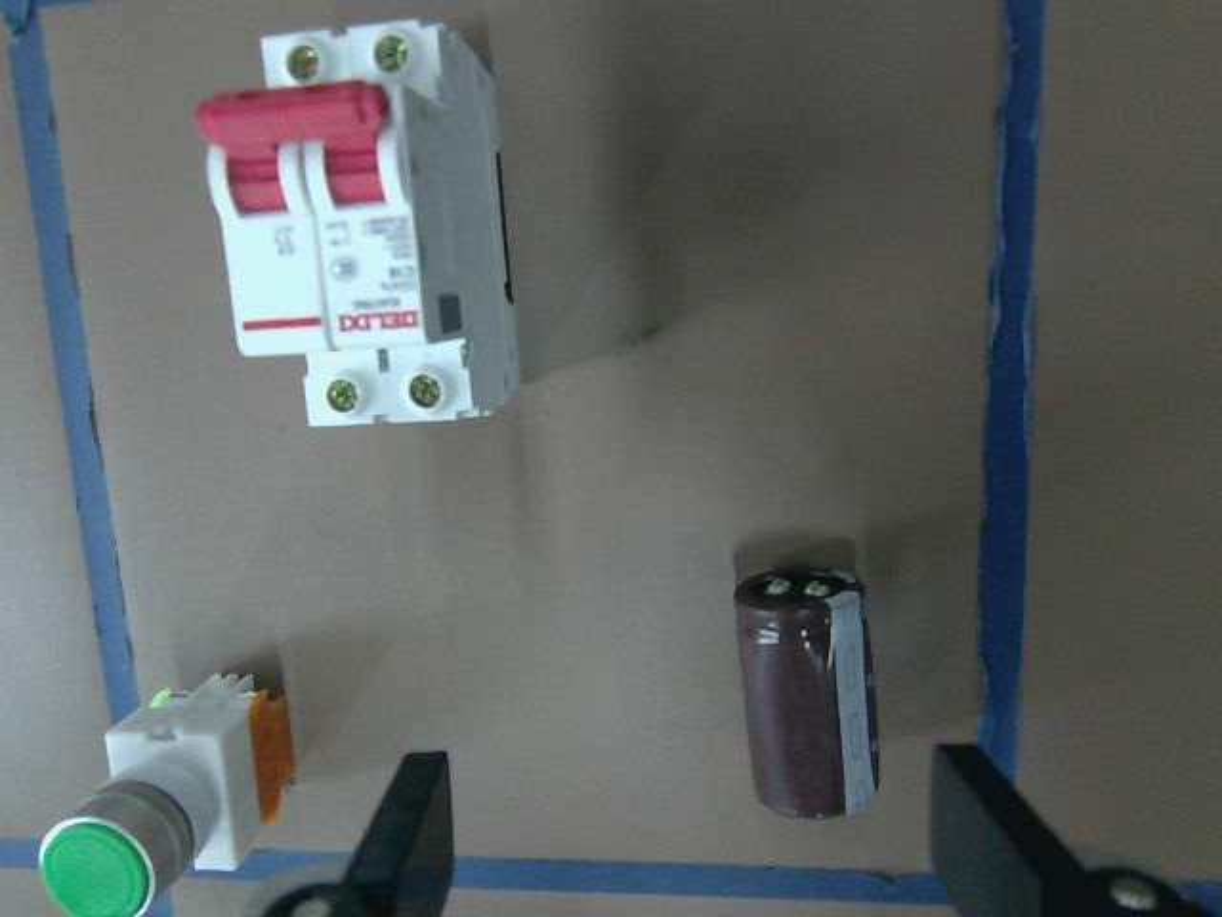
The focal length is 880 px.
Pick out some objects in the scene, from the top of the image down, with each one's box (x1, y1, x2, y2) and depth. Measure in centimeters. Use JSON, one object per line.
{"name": "white circuit breaker", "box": [197, 21, 519, 426], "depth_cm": 14.7}
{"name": "brown cylindrical capacitor", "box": [735, 567, 880, 818], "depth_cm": 19.5}
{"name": "green push button switch", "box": [40, 823, 151, 917], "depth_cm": 19.1}

